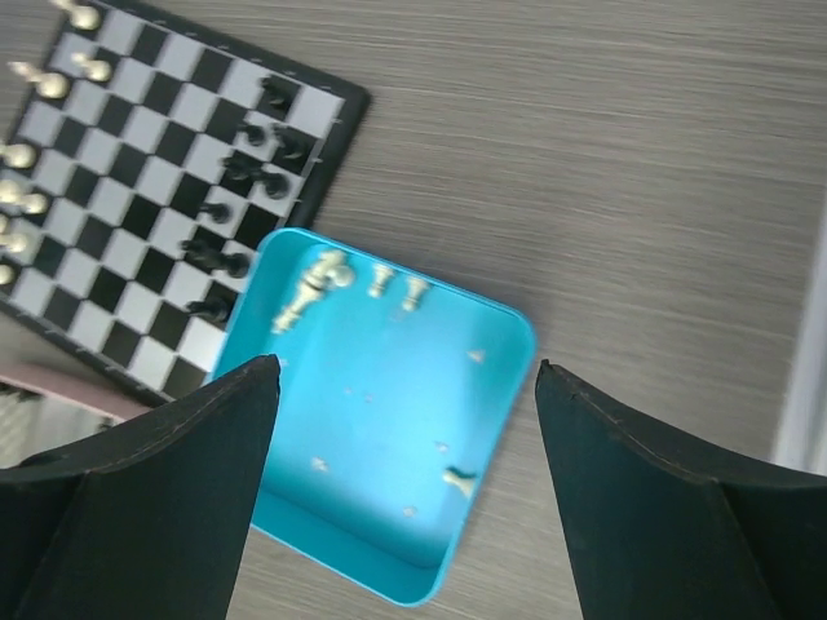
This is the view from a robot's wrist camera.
Query: If a hook dragged the board seen at column 133, row 147 horizontally until it reached the nearer side edge of the picture, would it move right or left?
Result: Left.
Query: If you're looking at the black chessmen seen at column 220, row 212 in the image and want to look at the small pawn seen at column 411, row 300 next, which way do you shift your gaze, right or left?
Result: Right.
Query: Viewing the camera frame correctly, on which side of the gripper is the black chessmen, left or right?
Result: Left.
